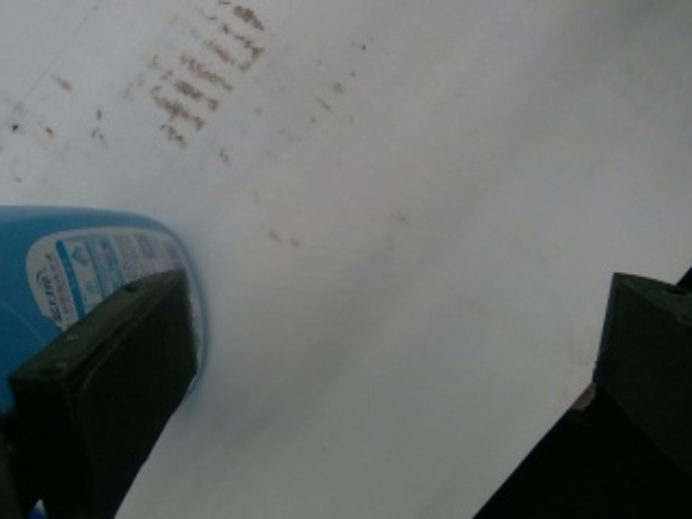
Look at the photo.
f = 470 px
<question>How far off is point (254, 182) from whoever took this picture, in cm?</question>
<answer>It's about 22.6 cm away.</answer>
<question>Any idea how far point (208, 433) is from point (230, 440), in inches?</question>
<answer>About 0.4 in apart.</answer>
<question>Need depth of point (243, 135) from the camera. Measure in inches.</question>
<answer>Looks like 8.9 in.</answer>
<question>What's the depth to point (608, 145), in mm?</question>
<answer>223 mm or so.</answer>
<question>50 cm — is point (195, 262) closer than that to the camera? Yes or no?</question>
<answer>yes</answer>
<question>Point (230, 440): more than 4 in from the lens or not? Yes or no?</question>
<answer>yes</answer>
